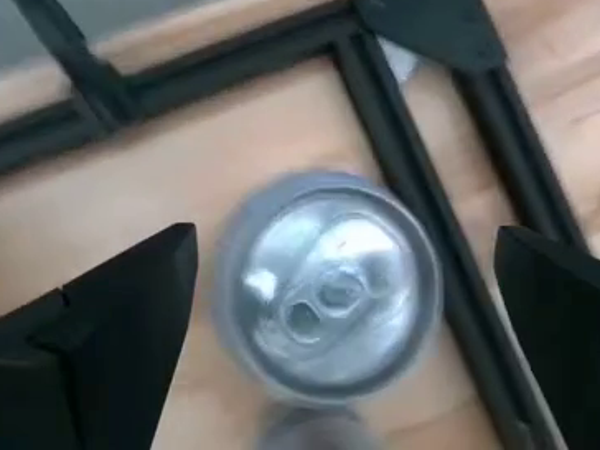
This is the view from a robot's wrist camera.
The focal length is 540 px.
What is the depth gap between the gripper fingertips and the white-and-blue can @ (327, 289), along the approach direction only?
roughly 0.6 in

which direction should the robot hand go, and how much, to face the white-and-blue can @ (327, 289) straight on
0.1 in left and 0.8 in down

